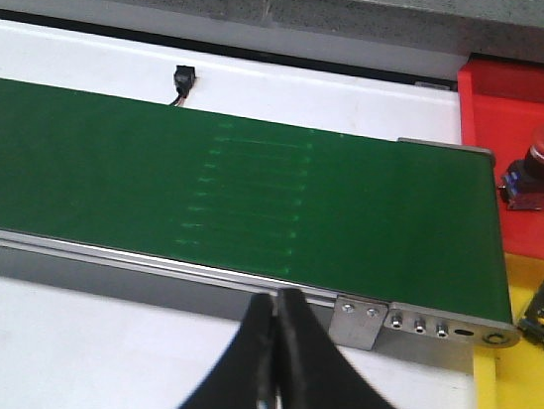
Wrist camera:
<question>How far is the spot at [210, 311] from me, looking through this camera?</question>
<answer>14.6 in</answer>
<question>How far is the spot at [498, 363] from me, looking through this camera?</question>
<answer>14.1 in</answer>
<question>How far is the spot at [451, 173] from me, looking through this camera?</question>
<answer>15.0 in</answer>
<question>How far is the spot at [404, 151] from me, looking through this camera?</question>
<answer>15.5 in</answer>
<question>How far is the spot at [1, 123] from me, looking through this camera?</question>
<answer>15.7 in</answer>
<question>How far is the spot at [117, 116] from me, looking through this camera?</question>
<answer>16.0 in</answer>
